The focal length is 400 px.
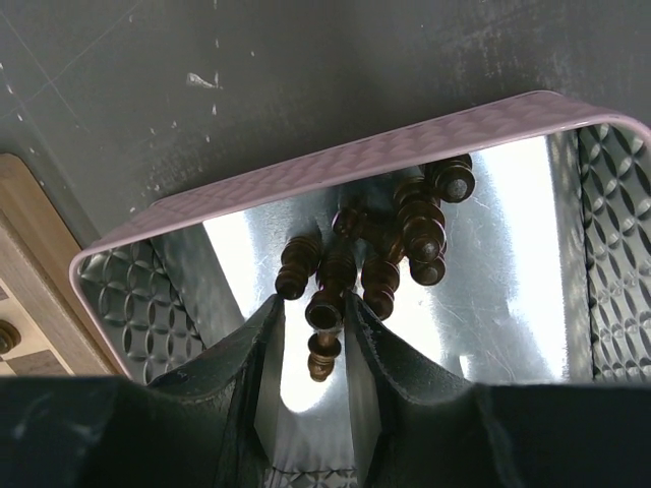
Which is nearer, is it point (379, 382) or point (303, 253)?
point (379, 382)

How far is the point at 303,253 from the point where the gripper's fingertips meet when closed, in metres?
0.018

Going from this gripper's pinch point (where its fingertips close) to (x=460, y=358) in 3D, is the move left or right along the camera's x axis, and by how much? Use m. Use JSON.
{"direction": "right", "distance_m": 0.064}

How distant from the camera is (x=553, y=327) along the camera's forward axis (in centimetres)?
16.3

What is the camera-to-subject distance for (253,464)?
7.7cm

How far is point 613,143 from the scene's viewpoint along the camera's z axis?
10.7 centimetres

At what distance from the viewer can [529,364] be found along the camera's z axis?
17.2cm

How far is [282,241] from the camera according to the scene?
0.167 m

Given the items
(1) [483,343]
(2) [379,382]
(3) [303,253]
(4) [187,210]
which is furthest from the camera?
(1) [483,343]

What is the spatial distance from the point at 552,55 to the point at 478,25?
0.083 feet

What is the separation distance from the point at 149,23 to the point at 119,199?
2.86 inches

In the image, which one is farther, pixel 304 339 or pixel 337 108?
pixel 304 339

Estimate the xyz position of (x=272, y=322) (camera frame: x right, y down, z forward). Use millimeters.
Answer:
(-15, 21, 112)

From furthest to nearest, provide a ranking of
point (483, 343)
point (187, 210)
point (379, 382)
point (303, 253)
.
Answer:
1. point (483, 343)
2. point (303, 253)
3. point (187, 210)
4. point (379, 382)

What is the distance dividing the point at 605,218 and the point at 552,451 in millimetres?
120

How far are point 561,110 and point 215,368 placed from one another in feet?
0.332

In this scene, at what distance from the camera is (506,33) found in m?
0.124

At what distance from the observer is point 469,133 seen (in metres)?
0.104

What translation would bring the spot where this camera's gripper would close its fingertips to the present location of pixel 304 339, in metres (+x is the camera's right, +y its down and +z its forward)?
(-0.006, 0.023, 0.039)

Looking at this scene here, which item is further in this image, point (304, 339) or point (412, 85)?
point (304, 339)

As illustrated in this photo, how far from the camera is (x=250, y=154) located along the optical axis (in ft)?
0.507

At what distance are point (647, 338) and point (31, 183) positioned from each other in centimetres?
23.6

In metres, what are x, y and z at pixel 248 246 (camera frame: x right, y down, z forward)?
(-0.033, 0.000, 0.171)

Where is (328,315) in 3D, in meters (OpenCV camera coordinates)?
(0.001, 0.024, 0.138)

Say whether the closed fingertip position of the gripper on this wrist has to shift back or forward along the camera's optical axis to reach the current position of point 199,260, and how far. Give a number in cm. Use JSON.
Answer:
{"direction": "forward", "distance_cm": 2.9}

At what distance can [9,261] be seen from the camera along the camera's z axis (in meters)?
0.166

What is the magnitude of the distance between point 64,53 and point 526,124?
16.3cm
